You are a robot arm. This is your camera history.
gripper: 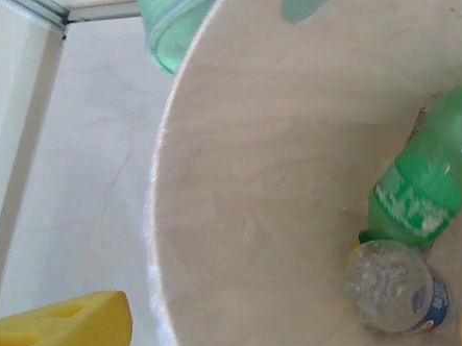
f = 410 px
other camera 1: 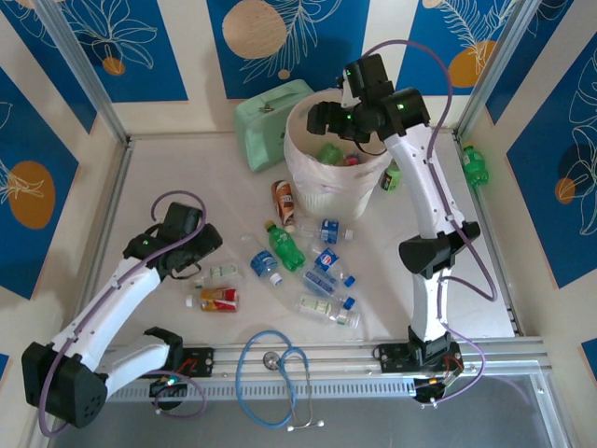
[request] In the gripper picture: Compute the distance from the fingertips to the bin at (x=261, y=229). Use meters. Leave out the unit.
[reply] 0.139
